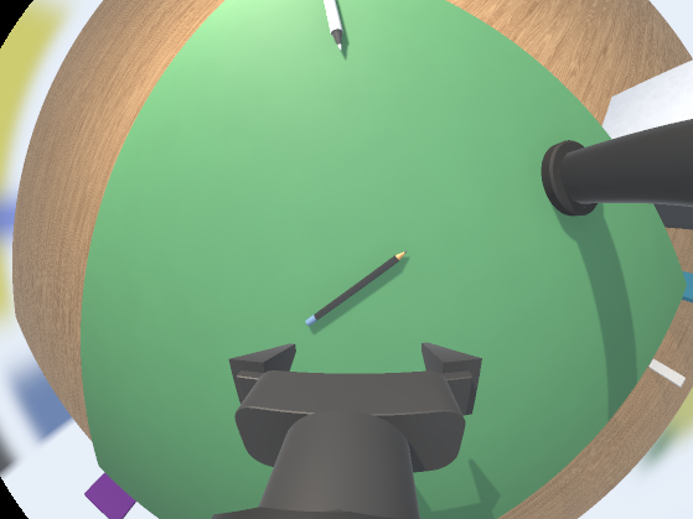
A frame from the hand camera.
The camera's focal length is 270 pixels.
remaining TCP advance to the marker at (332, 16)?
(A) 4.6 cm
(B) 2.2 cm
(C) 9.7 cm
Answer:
(C)
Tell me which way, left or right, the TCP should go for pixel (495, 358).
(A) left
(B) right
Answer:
(B)
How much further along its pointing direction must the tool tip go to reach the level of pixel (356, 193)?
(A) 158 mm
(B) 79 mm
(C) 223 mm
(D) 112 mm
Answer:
(D)
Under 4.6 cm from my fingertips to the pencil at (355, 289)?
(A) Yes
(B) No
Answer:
(B)
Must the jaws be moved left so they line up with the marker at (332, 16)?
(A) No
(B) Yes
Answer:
(B)
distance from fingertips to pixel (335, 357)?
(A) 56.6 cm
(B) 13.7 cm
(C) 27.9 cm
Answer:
(B)
